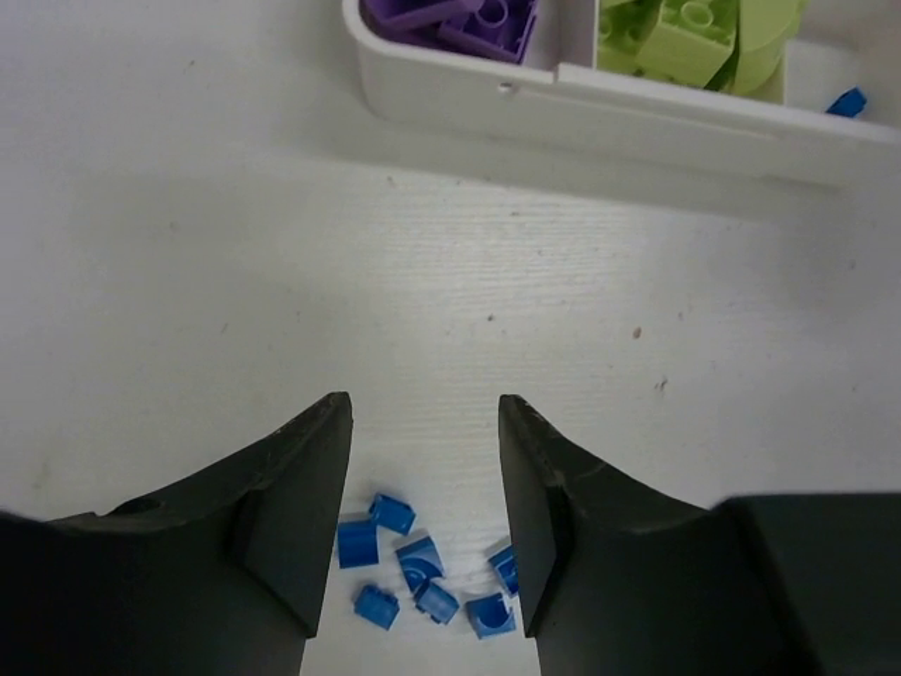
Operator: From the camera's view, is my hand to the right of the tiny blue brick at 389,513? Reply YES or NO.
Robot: YES.
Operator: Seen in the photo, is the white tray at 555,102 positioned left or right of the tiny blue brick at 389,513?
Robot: Right.
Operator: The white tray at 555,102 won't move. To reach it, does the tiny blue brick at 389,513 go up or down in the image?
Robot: Up.
